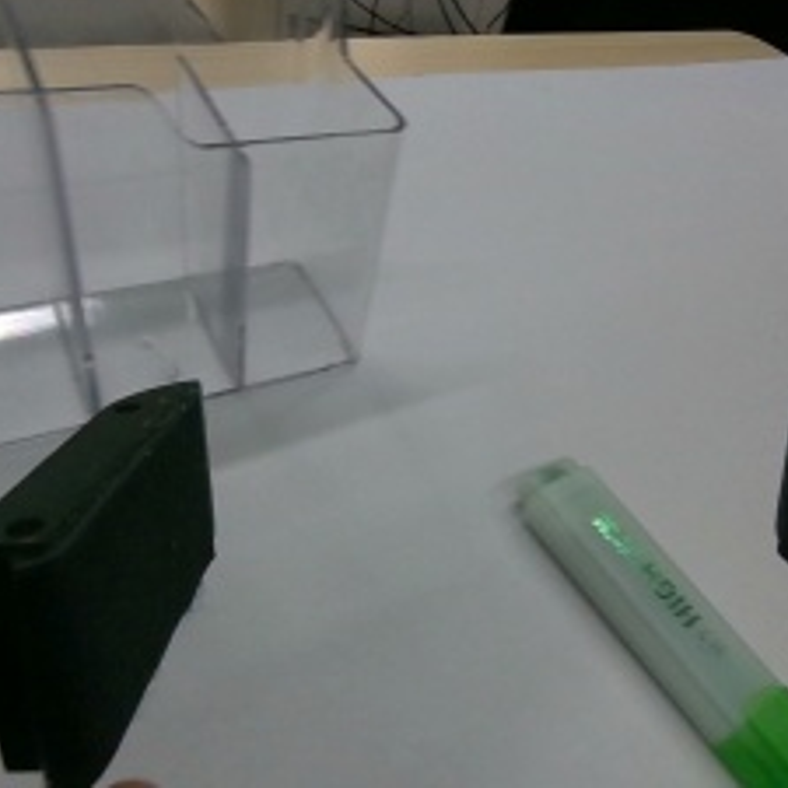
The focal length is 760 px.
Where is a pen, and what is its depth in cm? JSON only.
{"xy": [775, 747], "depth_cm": 17.2}
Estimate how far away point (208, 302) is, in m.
0.204
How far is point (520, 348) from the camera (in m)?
0.275
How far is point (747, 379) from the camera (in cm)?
28.8
